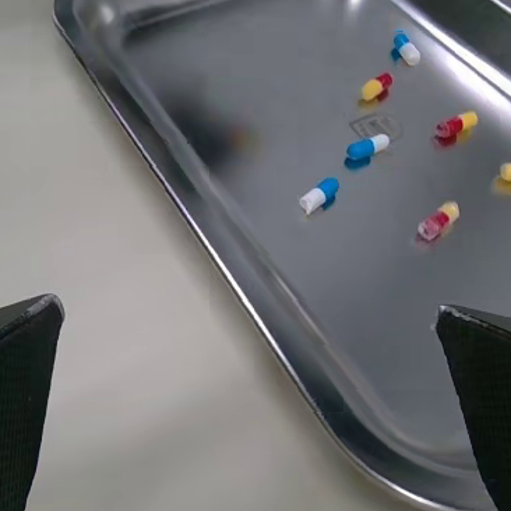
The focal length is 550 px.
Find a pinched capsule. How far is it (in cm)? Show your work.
Position in the image: (443, 218)
Opposite edges: (422, 238), (455, 204)
Size in pixels = √((455 - 422)² + (238 - 204)²) = 47 px
True size ≈ 2.0 cm
Distance = focal length × true size / size in pixels = 550 × 2.0 / 47 = 23.4 cm
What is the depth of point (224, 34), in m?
0.287
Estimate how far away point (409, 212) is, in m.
0.224
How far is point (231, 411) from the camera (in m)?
0.178
